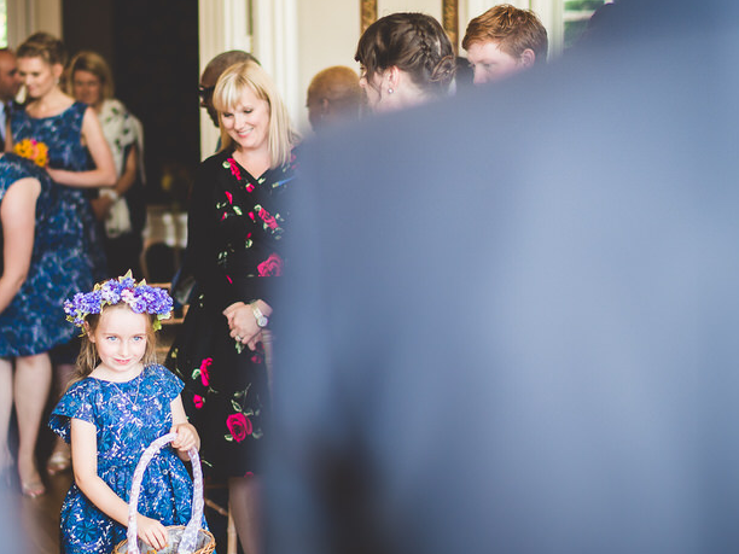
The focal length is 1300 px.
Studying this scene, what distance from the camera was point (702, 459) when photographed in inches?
29.9

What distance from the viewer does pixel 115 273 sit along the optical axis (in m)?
7.42

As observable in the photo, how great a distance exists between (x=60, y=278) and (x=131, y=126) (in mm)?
2187

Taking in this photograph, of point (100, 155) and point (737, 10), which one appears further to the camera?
point (100, 155)

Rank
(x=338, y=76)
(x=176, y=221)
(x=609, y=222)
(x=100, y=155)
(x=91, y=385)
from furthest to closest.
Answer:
1. (x=176, y=221)
2. (x=100, y=155)
3. (x=338, y=76)
4. (x=91, y=385)
5. (x=609, y=222)

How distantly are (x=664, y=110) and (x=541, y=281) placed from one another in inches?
4.7

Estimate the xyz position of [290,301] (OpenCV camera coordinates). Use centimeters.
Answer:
(-5, 2, 87)

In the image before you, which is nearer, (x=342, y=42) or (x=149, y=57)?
(x=342, y=42)

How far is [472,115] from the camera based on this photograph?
31.4 inches

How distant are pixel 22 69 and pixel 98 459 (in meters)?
2.96

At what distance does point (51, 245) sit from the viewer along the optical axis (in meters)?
5.59

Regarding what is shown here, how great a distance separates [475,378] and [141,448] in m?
2.66

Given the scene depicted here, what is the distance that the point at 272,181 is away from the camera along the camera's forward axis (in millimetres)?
3919

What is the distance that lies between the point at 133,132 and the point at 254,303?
3945mm

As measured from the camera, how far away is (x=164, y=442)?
316cm

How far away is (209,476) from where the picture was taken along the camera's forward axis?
4.06 m

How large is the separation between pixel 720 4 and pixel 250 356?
10.6ft

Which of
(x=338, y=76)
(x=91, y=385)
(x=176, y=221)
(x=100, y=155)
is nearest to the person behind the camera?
(x=91, y=385)

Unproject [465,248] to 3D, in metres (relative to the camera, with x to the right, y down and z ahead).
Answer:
(0.06, -0.02, 0.79)

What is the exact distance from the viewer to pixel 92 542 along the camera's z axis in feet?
10.7

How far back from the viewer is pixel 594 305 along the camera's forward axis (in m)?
0.77

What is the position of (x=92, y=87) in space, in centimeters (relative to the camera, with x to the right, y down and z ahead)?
(-155, -106, 713)

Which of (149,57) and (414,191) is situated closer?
(414,191)
